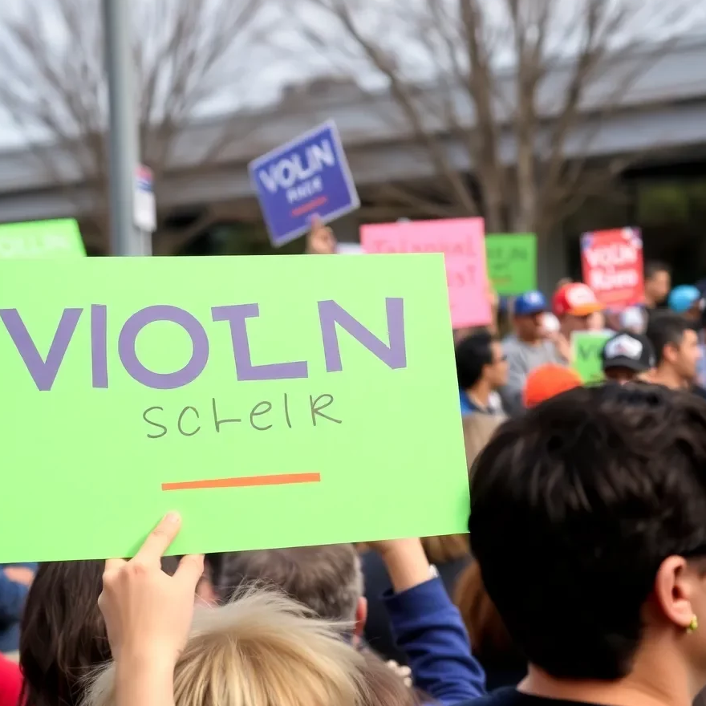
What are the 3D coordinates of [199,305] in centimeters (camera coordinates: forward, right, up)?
(172, -23, 7)

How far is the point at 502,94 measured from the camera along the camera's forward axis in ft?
68.1

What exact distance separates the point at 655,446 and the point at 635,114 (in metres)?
20.4

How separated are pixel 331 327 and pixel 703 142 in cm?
2026

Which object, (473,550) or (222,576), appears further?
(222,576)

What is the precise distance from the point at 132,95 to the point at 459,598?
5141mm

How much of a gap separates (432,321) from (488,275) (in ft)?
29.0

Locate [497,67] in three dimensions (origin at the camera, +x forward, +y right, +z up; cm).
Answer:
(2040, 254, 503)

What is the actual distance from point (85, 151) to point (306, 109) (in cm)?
477

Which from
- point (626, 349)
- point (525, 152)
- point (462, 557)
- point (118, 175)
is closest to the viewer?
point (462, 557)

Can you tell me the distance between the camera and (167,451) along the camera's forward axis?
1636mm

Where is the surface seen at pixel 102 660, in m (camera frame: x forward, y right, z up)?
(2.09, -0.46, -0.56)

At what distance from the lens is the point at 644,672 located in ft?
4.23

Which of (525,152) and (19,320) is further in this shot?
(525,152)

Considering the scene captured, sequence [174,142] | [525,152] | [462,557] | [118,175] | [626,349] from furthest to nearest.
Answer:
[174,142], [525,152], [118,175], [626,349], [462,557]

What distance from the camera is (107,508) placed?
158 cm

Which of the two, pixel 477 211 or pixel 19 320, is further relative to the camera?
pixel 477 211

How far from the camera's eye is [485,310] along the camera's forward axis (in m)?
6.85

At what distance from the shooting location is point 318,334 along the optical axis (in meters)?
1.73

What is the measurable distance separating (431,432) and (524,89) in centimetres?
1886

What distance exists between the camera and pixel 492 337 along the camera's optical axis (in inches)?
264

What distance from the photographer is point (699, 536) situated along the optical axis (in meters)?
1.28

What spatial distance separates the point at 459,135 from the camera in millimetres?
20937
